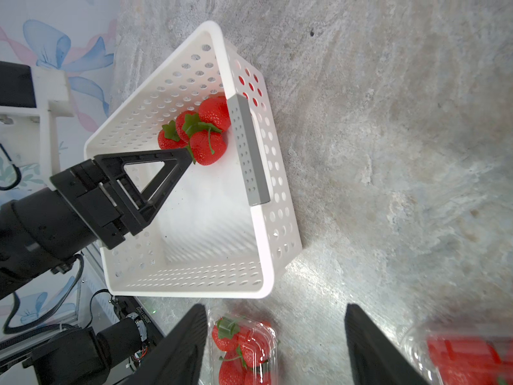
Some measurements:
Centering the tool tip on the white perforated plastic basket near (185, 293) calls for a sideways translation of 9.3 cm to the left.
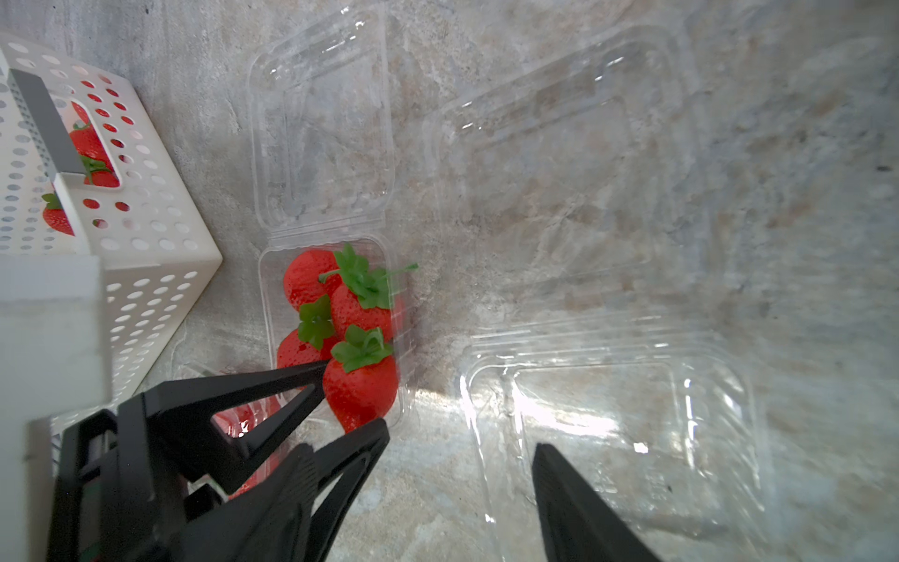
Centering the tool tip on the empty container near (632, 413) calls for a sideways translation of 9.3 cm to the right.
